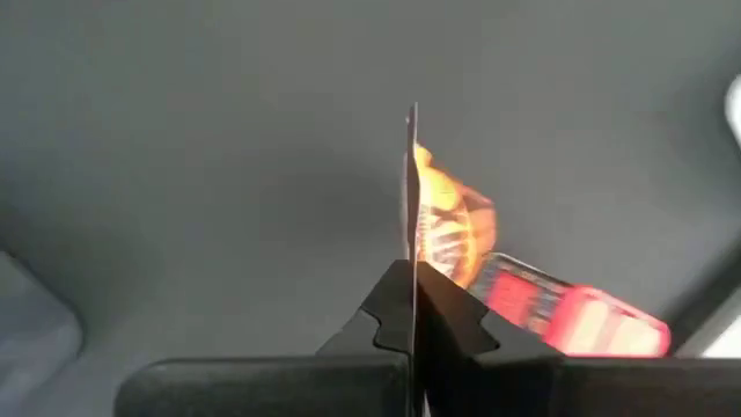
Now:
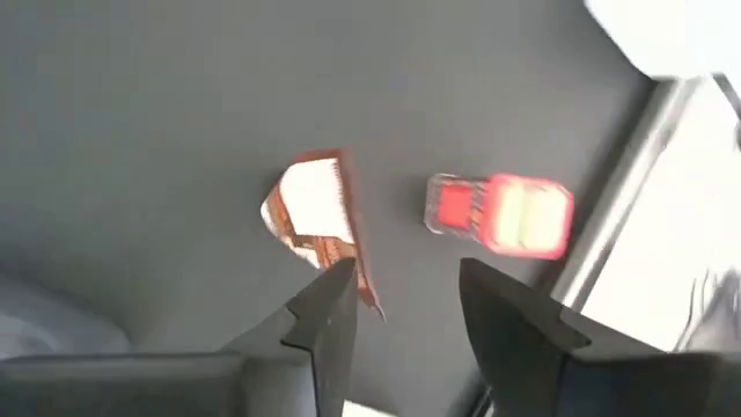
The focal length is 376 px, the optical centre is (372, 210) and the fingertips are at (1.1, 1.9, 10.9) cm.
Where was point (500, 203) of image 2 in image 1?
[576, 319]
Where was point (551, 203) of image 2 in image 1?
[640, 336]
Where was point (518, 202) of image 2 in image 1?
[599, 322]
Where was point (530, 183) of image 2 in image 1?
[619, 305]
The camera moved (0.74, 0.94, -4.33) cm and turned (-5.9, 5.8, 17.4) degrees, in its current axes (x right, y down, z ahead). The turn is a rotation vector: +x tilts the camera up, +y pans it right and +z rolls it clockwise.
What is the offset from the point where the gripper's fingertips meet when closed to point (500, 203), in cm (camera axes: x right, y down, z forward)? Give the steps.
Match in image 1: (576, 319)
Lens distortion: small
Without the rotation = (576, 319) rotated by (5.9, -5.8, -17.4) degrees = (543, 219)
Shift in x = 543 - 500 = 43 px
Pixels from centre = 543 - 372 = 171 px
Depth = (focal length * move right - pixels from centre * move ahead) / shift = (376 * 0.74 - 171 * (-4.33)) / 43 = (278.24 - (-740.43)) / 43 = 1018.67 / 43 = 23.7 cm
Right of the camera = (x - centre x) * depth / focal length = (500 - 372) * 23.7 / 376 = 8.1 cm
Down from the camera = (y - centre y) * depth / focal length = (203 - 210) * 23.7 / 376 = -0.4 cm
From the fingertips = (right, down, depth) - fingertips = (8.1, -0.4, 23.7) - (1.1, 1.9, 10.9) = (7.0, -2.3, 12.8) cm
Is that point where the fingertips would close? no
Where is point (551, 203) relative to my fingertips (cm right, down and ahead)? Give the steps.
Match in image 1: (640, 336)
Lens distortion: small
Without the rotation = (640, 336) rotated by (5.9, -5.8, -17.4) degrees = (600, 216)
Shift in x = 600 - 551 = 49 px
Pixels from centre = 600 - 372 = 228 px
Depth = (focal length * move right - pixels from centre * move ahead) / shift = (376 * 0.74 - 228 * (-4.33)) / 49 = (278.24 - (-987.24)) / 49 = 1265.48 / 49 = 25.8 cm
Right of the camera = (x - centre x) * depth / focal length = (551 - 372) * 25.8 / 376 = 12.3 cm
Down from the camera = (y - centre y) * depth / focal length = (203 - 210) * 25.8 / 376 = -0.5 cm
From the fingertips = (right, down, depth) - fingertips = (12.3, -0.5, 25.8) - (1.1, 1.9, 10.9) = (11.2, -2.4, 14.9) cm
Is that point where the fingertips would close? no
